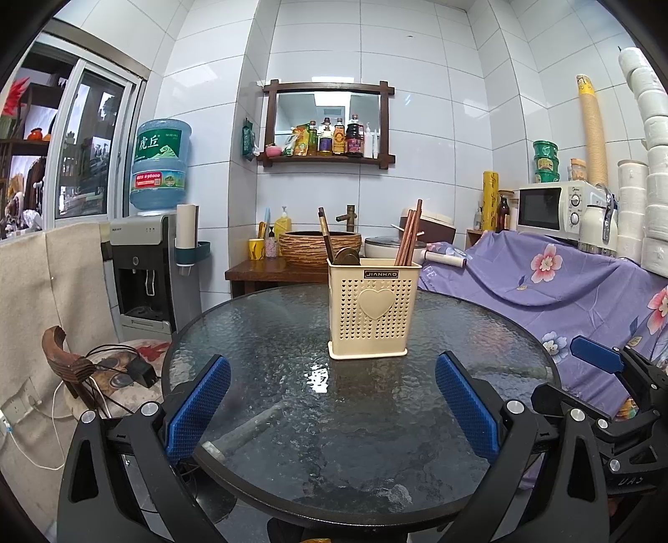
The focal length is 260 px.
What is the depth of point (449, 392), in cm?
9.2
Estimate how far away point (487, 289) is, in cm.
88.3
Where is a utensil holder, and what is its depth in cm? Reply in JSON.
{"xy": [373, 308], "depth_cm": 38.9}
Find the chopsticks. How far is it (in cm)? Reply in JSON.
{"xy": [408, 239], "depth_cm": 43.8}
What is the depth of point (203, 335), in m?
0.462
